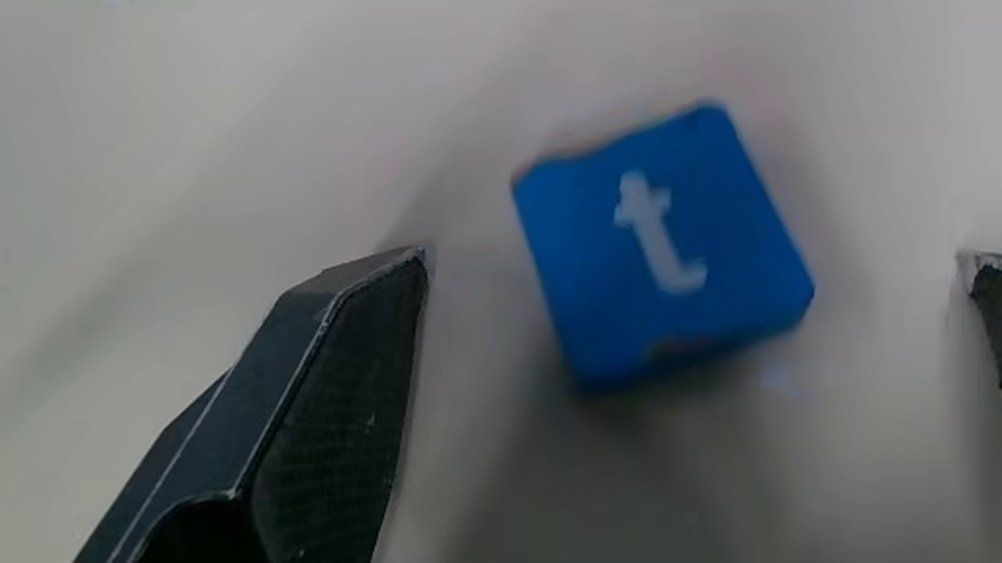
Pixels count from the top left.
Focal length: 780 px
1. What's the camera's distance to the blue block? Roughly is fine.
94 millimeters
2. Give me the width of the blue block, please. Roughly is fine.
30 millimeters
